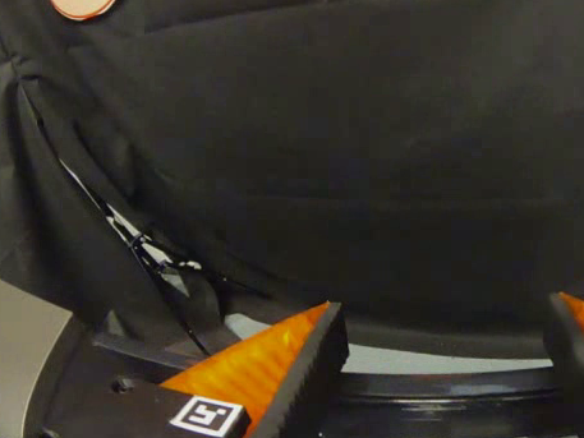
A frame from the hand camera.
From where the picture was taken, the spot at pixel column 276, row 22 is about 0.55 m away.
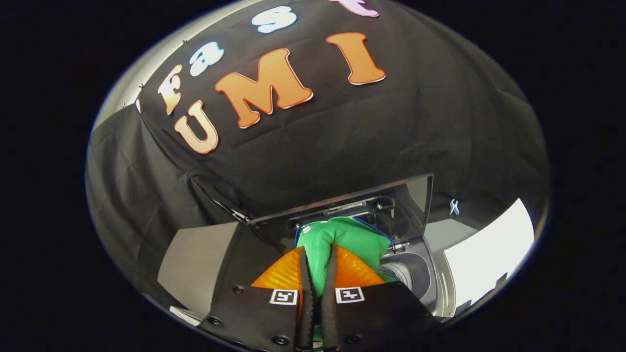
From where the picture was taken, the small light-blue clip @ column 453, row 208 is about 0.90 m away.
